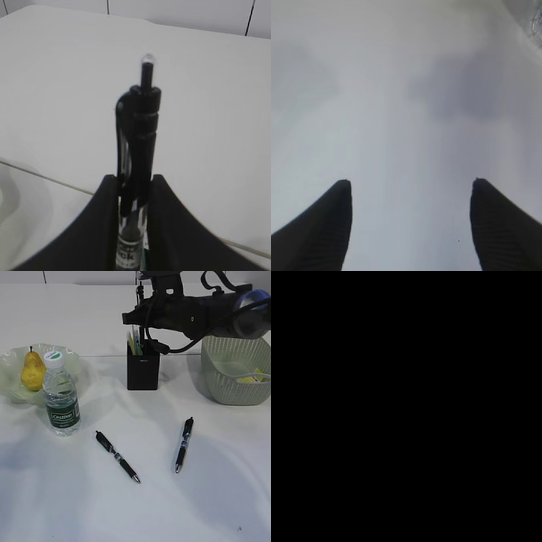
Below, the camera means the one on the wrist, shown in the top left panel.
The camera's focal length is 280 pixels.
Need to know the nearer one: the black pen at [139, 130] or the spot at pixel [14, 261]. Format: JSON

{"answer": "black pen at [139, 130]"}

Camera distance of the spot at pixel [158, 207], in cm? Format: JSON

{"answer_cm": 9.0}

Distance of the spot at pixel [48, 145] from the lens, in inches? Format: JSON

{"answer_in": 16.2}

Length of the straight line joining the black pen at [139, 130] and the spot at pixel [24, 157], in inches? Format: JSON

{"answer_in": 13.3}

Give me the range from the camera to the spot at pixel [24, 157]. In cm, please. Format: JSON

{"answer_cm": 39.2}

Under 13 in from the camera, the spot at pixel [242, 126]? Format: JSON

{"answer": false}

